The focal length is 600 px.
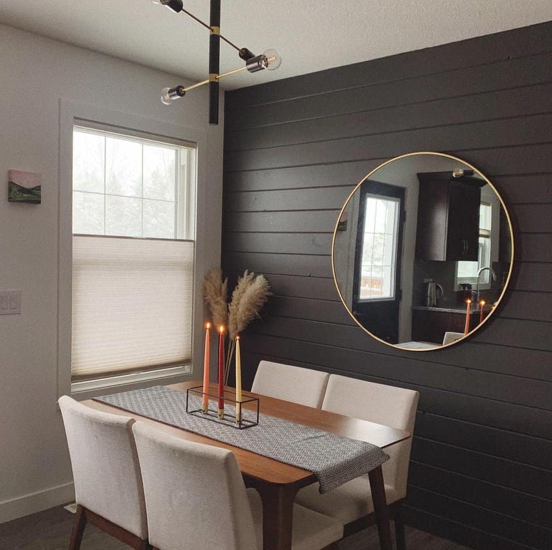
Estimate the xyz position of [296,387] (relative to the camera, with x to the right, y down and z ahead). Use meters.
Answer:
(0.10, 0.56, 2.97)

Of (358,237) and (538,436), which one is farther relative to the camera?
(358,237)

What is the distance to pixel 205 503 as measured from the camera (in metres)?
1.80

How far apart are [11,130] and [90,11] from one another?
709 millimetres

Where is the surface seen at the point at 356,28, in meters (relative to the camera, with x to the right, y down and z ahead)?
(0.38, -1.17, 2.83)

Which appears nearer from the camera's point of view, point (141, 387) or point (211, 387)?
point (211, 387)

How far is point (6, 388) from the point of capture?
9.83 ft

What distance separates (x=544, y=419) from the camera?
8.86 ft

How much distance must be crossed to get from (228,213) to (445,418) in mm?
1908

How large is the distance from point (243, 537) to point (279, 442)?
419 millimetres

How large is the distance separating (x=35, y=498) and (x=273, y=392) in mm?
1355

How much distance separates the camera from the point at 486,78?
287 centimetres

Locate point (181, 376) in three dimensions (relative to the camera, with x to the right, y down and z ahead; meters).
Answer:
(-0.60, 0.64, 3.80)

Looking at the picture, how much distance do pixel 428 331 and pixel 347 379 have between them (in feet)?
1.81

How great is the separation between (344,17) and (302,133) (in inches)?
37.9

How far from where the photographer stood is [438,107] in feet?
9.92

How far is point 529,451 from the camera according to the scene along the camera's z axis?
2.74m

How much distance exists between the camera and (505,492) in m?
2.81

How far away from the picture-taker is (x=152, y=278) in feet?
11.9

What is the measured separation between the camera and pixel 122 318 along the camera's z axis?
349 cm

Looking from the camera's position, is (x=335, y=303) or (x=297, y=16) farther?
(x=335, y=303)
